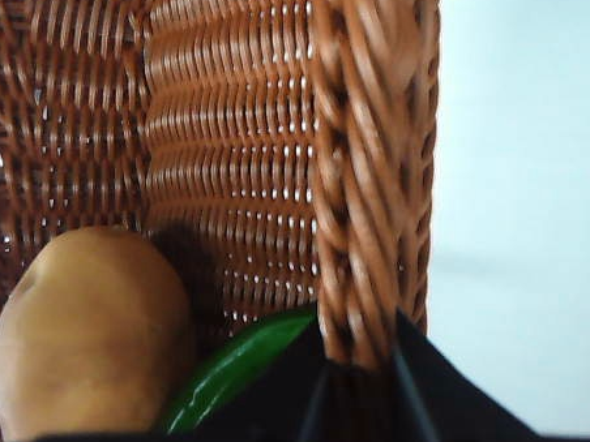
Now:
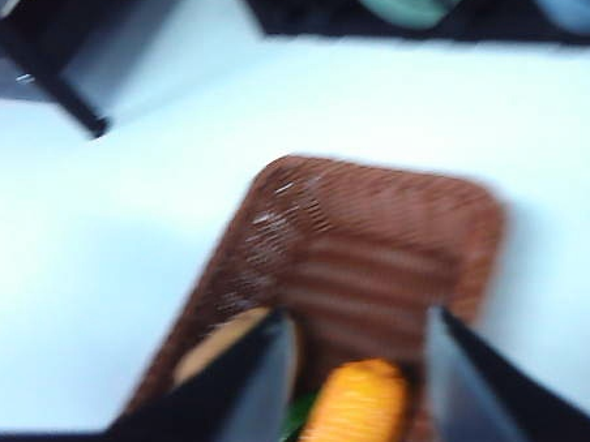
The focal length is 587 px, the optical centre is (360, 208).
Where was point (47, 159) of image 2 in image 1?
hidden
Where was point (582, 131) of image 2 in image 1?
out of view
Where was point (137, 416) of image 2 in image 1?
on the gripper
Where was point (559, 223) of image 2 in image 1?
out of view
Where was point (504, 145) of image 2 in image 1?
out of view
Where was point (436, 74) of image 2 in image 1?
out of view
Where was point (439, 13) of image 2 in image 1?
out of view
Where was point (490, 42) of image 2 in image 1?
out of view
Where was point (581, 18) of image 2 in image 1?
out of view
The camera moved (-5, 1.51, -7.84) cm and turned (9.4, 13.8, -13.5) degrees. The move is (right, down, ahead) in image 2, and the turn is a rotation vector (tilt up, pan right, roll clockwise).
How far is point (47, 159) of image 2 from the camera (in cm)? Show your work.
Match in image 1: hidden, so can't triangulate
Depth by eye ≈ 65.6 cm
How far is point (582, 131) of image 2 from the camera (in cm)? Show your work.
Match in image 1: out of view, so can't triangulate
Depth by eye ≈ 45.6 cm
